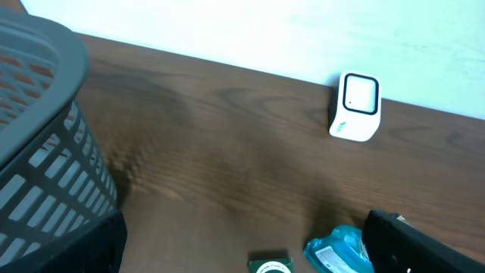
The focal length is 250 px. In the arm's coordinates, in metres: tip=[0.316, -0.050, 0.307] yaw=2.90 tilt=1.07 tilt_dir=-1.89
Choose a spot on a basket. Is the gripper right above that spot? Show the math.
Basket: pixel (57, 189)
Where the gripper would land: below the image
Offset right in the image ≈ -0.148 m
Offset up in the image ≈ 0.058 m
Image right, in the arm's axes = (cos(yaw), sin(yaw)) = (cos(2.90), sin(2.90)) = (-0.971, 0.239)
Image up, in the arm's axes = (-sin(yaw), cos(yaw)) = (-0.239, -0.971)
Move = offset right · image right + offset up · image up = -0.148 · (-0.971, 0.239) + 0.058 · (-0.239, -0.971) = (0.130, -0.092) m
New position = tip + move = (0.316, -0.050) + (0.130, -0.092) = (0.446, -0.142) m
Distance to move = √(0.130² + (-0.092)²) = 0.159 m
Lined up (within 0.02 m)? 0.159 ≥ 0.02, so no
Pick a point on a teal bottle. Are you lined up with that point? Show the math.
Teal bottle: pixel (336, 253)
Where the gripper would land: below the image
Offset right in the image ≈ 0.150 m
Offset up in the image ≈ 0.029 m
Image right, in the arm's axes = (cos(yaw), sin(yaw)) = (cos(2.90), sin(2.90)) = (-0.971, 0.239)
Image up, in the arm's axes = (-sin(yaw), cos(yaw)) = (-0.239, -0.971)
Move = offset right · image right + offset up · image up = 0.150 · (-0.971, 0.239) + 0.029 · (-0.239, -0.971) = (-0.153, 0.008) m
New position = tip + move = (0.316, -0.050) + (-0.153, 0.008) = (0.163, -0.042) m
Distance to move = √((-0.153)² + 0.008²) = 0.153 m
Lined up (within 0.02 m)? 0.153 ≥ 0.02, so no
